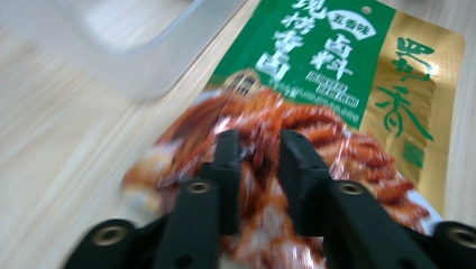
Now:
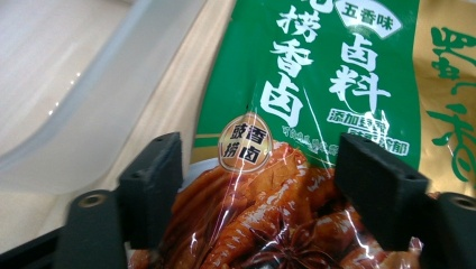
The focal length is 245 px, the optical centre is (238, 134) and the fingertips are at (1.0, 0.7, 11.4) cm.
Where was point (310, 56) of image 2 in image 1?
[301, 42]
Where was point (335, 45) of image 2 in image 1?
[322, 38]
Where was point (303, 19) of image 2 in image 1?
[302, 21]
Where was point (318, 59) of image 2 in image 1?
[306, 45]
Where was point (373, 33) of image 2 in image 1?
[352, 35]
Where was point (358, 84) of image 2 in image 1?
[332, 63]
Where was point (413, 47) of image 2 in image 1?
[381, 48]
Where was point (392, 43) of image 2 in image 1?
[365, 43]
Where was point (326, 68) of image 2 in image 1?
[311, 50]
